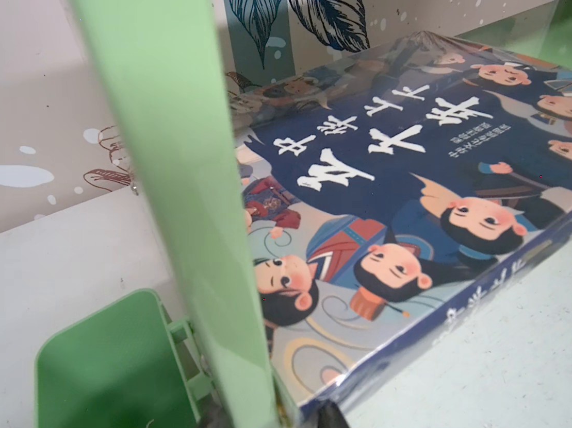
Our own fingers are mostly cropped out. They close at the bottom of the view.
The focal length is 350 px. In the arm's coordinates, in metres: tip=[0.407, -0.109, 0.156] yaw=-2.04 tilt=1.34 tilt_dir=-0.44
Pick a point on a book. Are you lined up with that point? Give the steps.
Book: at (429, 159)
Going straight down, the gripper lands at: (264, 418)
Error right in the image ≈ 0.077 m
Error up in the image ≈ 0.097 m
Image right, in the arm's axes = (cos(yaw), sin(yaw)) = (cos(-2.04), sin(-2.04)) = (-0.452, -0.892)
Image up, in the arm's axes = (-sin(yaw), cos(yaw)) = (0.892, -0.452)
Move = error right × image right + error up × image up = 0.077 × (-0.452, -0.892) + 0.097 × (0.892, -0.452) = (0.052, -0.113) m
Target = tip + move = (0.407, -0.109) + (0.052, -0.113) = (0.459, -0.222) m
Length of the move = √(0.052² + (-0.113)²) = 0.124 m
Lined up (within 0.02 m)? 0.124 ≥ 0.02, so no
